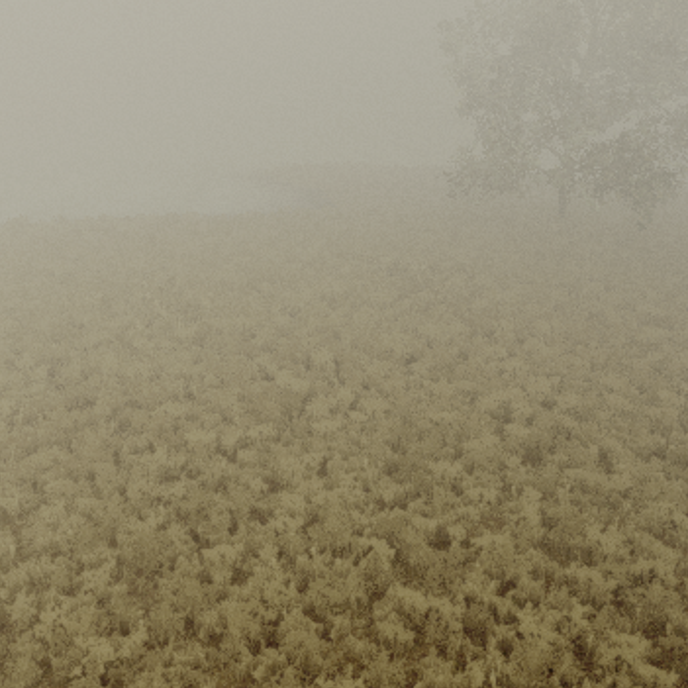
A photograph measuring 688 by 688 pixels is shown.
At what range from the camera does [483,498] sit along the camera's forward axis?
11412 millimetres

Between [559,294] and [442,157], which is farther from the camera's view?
[442,157]

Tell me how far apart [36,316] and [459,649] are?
47.7 ft

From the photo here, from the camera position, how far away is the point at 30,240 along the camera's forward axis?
25725 mm

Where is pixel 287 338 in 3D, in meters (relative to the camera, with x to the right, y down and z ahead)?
(-1.55, -0.25, 16.95)

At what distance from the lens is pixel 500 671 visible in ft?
28.1

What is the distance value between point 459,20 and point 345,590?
3271 centimetres

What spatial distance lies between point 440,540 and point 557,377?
6792mm

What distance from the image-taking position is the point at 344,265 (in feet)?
77.1

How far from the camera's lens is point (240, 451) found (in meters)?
12.5

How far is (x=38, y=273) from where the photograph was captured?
21333 mm

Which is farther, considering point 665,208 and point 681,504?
point 665,208

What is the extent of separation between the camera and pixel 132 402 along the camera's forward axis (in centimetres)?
1431

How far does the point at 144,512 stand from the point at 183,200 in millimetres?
28718

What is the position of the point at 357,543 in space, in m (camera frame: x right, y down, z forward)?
(0.20, 3.07, 10.29)

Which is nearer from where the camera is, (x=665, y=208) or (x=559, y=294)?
(x=559, y=294)

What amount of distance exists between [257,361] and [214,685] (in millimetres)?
8855

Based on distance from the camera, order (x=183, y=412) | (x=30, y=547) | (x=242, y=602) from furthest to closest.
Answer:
1. (x=183, y=412)
2. (x=30, y=547)
3. (x=242, y=602)

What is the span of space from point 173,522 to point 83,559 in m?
1.41

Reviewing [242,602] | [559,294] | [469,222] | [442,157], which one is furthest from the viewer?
[442,157]

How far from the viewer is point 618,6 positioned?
28.8m

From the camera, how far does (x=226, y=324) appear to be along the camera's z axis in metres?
18.0
